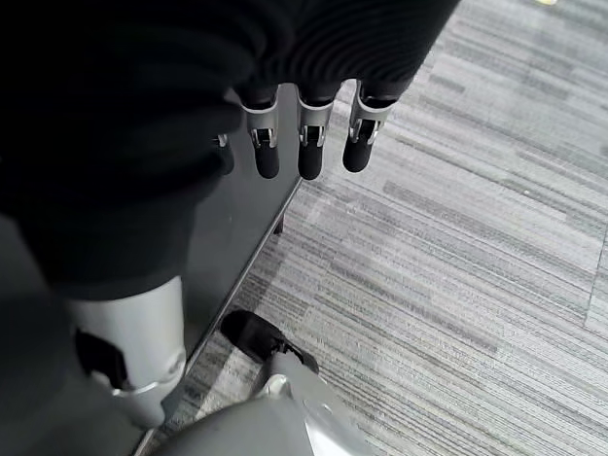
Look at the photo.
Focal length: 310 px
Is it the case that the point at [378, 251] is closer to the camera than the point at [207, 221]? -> no
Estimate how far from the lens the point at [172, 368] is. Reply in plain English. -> 0.089 m from the camera.
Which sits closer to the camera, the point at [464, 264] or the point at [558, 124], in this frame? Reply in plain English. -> Pretty sure it's the point at [464, 264].
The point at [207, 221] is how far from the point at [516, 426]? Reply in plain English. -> Close to 0.602 m.
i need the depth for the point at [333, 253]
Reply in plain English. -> 0.590 m, roughly.
